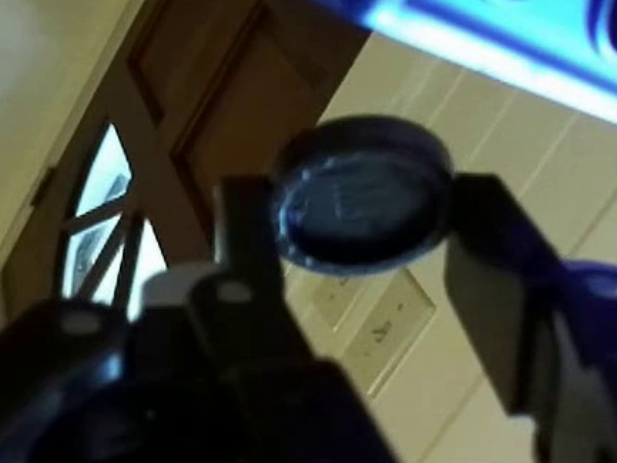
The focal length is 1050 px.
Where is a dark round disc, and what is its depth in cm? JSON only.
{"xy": [364, 167], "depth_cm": 16.1}
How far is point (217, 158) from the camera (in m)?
1.487
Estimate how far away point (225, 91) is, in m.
1.534
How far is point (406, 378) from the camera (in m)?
0.940
